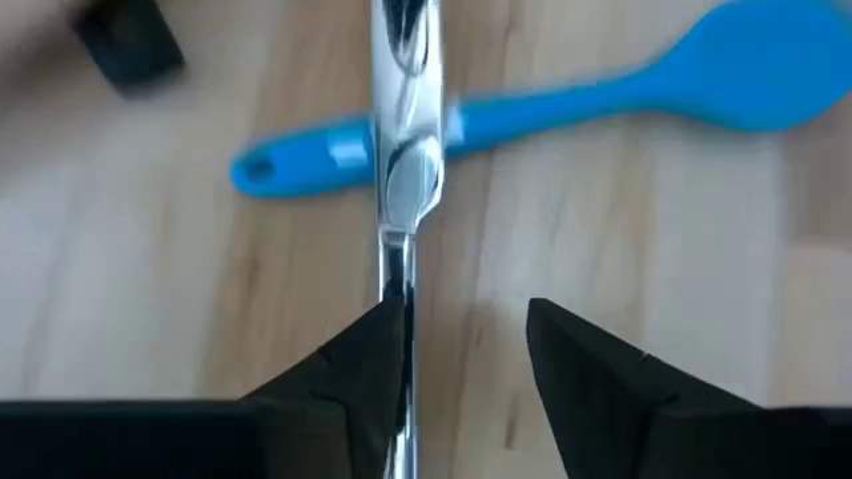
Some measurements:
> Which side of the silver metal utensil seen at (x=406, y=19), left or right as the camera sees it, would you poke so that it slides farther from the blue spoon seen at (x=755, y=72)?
right
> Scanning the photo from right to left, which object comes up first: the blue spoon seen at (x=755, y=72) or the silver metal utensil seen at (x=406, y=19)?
the blue spoon
